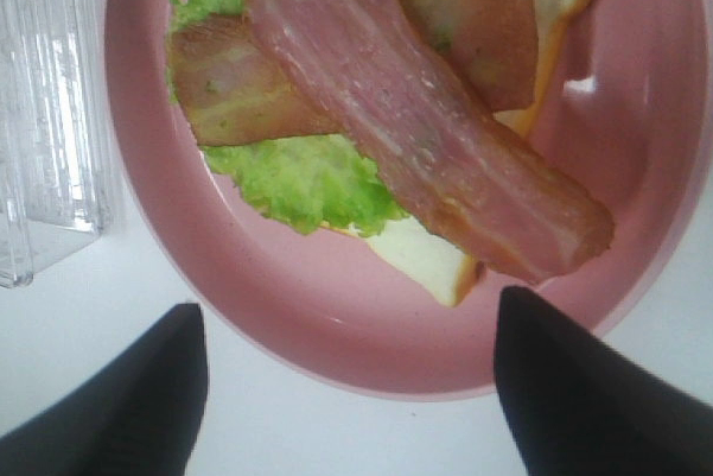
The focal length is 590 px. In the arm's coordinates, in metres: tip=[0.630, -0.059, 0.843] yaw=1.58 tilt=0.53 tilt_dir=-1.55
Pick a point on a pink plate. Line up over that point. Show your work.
Pink plate: pixel (628, 122)
Going straight down, the gripper lands at: (450, 218)
Gap right in the picture ≈ 0.040 m
Gap up in the picture ≈ 0.031 m
Picture right, in the arm's axes = (cos(yaw), sin(yaw)) = (cos(1.58), sin(1.58)) = (-0.009, 1.000)
Picture up, in the arm's axes = (-sin(yaw), cos(yaw)) = (-1.000, -0.009)
Move = gap right × picture right + gap up × picture up = 0.040 × (-0.009, 1.000) + 0.031 × (-1.000, -0.009) = (-0.031, 0.040) m
New position = tip + move = (0.630, -0.059) + (-0.031, 0.040) = (0.599, -0.019) m
Length of the move = √((-0.031)² + 0.040²) = 0.051 m
Lined up already (within 0.02 m)? 0.051 ≥ 0.02, so no
